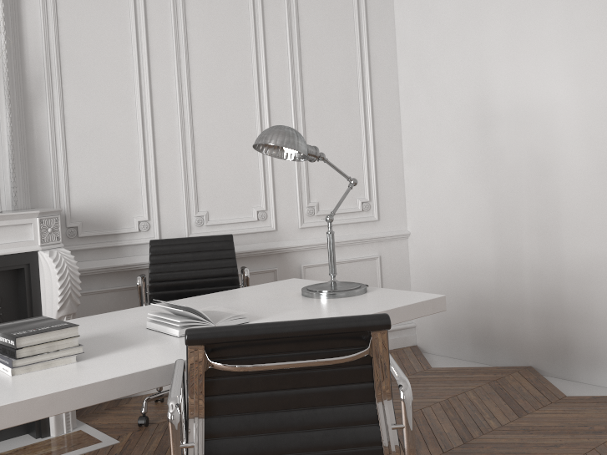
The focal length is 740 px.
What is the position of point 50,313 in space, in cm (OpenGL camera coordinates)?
(-126, -43, -367)

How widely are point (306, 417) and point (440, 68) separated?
3.45 meters

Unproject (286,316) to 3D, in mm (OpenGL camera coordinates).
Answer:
(-60, -315, -2635)

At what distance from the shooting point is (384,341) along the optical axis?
1760 mm

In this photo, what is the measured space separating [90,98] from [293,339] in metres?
2.90

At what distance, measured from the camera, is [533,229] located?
442 centimetres

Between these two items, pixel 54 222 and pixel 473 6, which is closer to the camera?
pixel 54 222

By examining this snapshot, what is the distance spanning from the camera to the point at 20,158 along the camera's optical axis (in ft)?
13.1

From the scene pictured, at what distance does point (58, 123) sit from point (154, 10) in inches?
34.9

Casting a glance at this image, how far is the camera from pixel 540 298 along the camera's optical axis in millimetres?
4434

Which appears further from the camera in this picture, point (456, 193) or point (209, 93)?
point (456, 193)

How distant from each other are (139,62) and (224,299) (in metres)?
1.88

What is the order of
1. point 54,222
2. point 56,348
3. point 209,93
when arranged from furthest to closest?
point 209,93
point 54,222
point 56,348

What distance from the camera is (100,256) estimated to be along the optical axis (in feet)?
14.0

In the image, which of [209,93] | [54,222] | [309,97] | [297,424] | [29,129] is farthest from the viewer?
[309,97]

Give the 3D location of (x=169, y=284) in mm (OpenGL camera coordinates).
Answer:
(-747, -314, -4105)

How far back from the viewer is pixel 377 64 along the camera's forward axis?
4998 millimetres

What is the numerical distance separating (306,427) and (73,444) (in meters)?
2.20

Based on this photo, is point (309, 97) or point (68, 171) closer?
point (68, 171)

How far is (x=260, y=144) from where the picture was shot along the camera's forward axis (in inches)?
111

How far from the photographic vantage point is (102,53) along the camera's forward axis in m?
4.20

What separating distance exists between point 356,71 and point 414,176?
82 centimetres

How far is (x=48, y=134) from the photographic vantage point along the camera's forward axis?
4.09 meters
